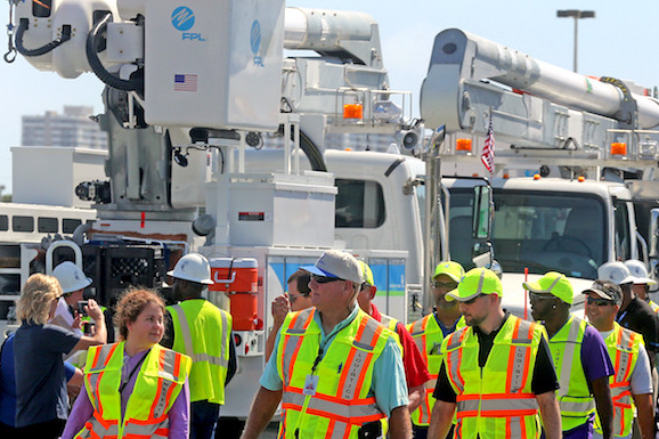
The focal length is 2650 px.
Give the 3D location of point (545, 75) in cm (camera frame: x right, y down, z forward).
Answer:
(256, -170, 3138)

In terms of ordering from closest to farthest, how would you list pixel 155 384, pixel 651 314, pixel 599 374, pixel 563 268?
1. pixel 155 384
2. pixel 599 374
3. pixel 651 314
4. pixel 563 268

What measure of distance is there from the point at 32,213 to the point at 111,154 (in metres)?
3.11

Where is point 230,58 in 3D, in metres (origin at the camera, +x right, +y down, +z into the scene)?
(-0.70, -1.13, 18.70)

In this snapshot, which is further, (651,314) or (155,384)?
(651,314)

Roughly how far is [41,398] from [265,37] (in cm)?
637

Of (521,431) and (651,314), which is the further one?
(651,314)

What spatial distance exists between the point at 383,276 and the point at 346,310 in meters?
9.94

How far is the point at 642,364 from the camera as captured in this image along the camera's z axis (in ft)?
53.0

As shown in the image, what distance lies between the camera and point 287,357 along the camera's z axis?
11484 mm

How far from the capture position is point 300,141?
23985 mm

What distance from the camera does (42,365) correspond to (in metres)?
13.6

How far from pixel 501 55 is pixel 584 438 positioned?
1493 cm

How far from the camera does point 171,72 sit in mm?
18923

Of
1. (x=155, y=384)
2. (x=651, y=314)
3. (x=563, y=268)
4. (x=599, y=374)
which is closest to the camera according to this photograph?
(x=155, y=384)

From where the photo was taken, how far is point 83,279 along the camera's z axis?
16608 millimetres

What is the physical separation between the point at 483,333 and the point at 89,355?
6.33ft

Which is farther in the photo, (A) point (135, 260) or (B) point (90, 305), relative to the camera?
(A) point (135, 260)

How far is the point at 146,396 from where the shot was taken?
11.5 metres

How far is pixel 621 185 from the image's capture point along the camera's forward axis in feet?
91.5

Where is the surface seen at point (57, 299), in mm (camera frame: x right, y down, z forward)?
(-1436, 422, 14007)

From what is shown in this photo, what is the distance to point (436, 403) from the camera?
12804 millimetres

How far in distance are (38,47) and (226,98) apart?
2.28m
